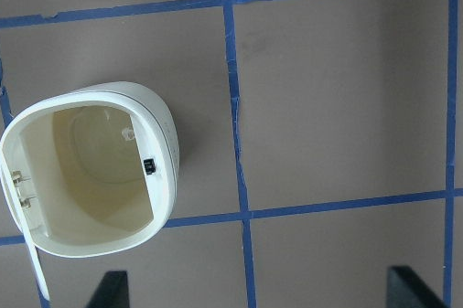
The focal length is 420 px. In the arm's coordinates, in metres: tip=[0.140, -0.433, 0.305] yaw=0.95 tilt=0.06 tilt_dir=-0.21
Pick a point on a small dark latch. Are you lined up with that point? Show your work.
Small dark latch: pixel (149, 166)
Going straight down, the gripper lands at: (228, 136)
Error right in the picture ≈ -0.066 m
Error up in the picture ≈ 0.002 m
Picture right, in the arm's axes = (cos(yaw), sin(yaw)) = (cos(0.95), sin(0.95)) = (0.582, 0.813)
Picture up, in the arm's axes = (-sin(yaw), cos(yaw)) = (-0.813, 0.582)
Move = error right * picture right + error up * picture up = -0.066 * (0.582, 0.813) + 0.002 * (-0.813, 0.582) = (-0.040, -0.052) m
Goal = tip + move = (0.140, -0.433) + (-0.040, -0.052) = (0.100, -0.485) m
Distance to move = sqrt((-0.040)^2 + (-0.052)^2) = 0.066 m
Lined up (within 0.02 m)? 0.066 >= 0.02, so no
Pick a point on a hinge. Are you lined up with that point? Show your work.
Hinge: pixel (17, 183)
Going straight down, the gripper lands at: (228, 136)
Error right in the picture ≈ -0.165 m
Error up in the picture ≈ -0.006 m
Picture right, in the arm's axes = (cos(yaw), sin(yaw)) = (cos(0.95), sin(0.95)) = (0.582, 0.813)
Picture up, in the arm's axes = (-sin(yaw), cos(yaw)) = (-0.813, 0.582)
Move = error right * picture right + error up * picture up = -0.165 * (0.582, 0.813) + (-0.006) * (-0.813, 0.582) = (-0.091, -0.138) m
Goal = tip + move = (0.140, -0.433) + (-0.091, -0.138) = (0.049, -0.571) m
Distance to move = sqrt((-0.091)^2 + (-0.138)^2) = 0.165 m
Lined up (within 0.02 m)? 0.165 >= 0.02, so no
